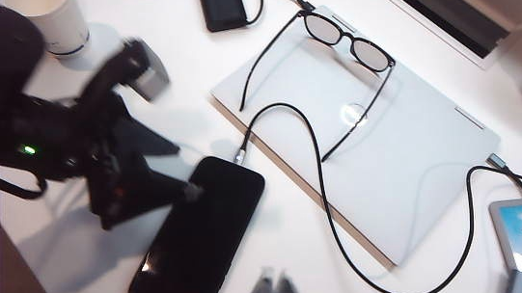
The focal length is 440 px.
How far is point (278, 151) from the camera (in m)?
0.50
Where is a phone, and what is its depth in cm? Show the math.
Pixel: (178, 280)
Opposite edges: (163, 223), (233, 256)
Size in pixels = sqrt((233 - 163)^2 + (256 - 223)^2) = 77 px
Real size: about 8.0 cm
Distance from the camera = focal length * real size / size in pixels = 440 * 8.0 / 77 = 45.7 cm
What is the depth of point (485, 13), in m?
0.65
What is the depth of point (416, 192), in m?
0.49
